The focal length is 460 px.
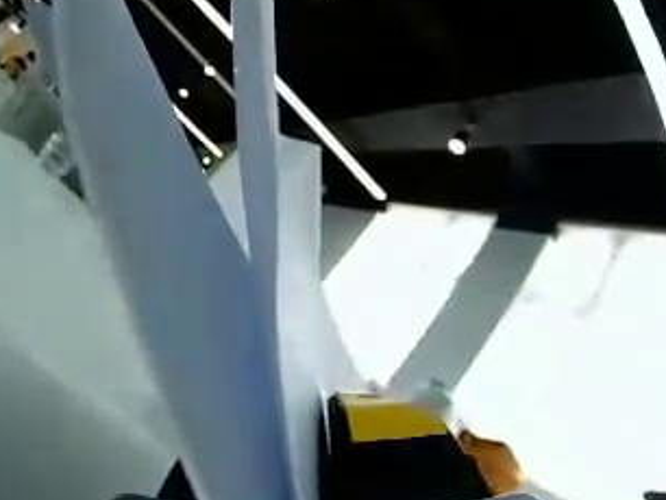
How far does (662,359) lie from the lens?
84.02 inches

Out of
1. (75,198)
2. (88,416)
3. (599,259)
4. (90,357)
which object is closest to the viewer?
(88,416)

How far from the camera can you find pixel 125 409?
22.5cm

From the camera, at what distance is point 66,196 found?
2.529 ft

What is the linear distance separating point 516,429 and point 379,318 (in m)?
1.803

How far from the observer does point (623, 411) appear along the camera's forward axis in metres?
2.138

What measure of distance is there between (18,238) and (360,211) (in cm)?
536.7

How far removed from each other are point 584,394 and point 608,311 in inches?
22.99

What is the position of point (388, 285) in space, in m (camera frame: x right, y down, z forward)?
(0.528, 0.347, 4.365)

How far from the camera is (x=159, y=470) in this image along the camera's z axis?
19.3 cm

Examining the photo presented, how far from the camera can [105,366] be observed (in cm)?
26.0

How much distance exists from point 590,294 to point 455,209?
189.7 centimetres

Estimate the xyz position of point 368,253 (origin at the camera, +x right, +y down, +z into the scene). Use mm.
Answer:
(386, 38, 4936)

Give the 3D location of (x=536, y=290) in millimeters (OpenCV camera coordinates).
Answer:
(1495, 336, 3161)

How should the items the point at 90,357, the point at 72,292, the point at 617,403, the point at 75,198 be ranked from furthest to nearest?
the point at 617,403 > the point at 75,198 > the point at 72,292 > the point at 90,357

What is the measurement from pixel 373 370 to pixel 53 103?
3294 mm

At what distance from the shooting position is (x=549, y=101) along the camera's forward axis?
100.16 inches

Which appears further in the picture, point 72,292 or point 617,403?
point 617,403

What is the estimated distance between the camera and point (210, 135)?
6372 mm

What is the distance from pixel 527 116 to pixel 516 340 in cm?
153.8

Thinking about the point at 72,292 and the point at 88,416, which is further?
the point at 72,292

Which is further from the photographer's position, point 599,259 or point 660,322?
point 599,259

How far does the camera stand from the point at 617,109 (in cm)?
222.6
